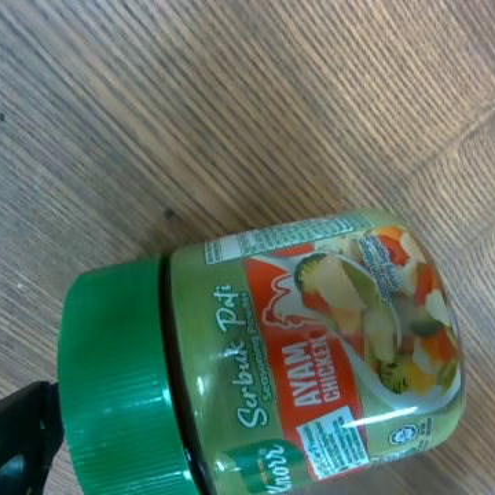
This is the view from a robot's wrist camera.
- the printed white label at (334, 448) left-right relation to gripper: Right
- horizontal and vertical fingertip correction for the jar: 0.1 in left, then 0.7 in up
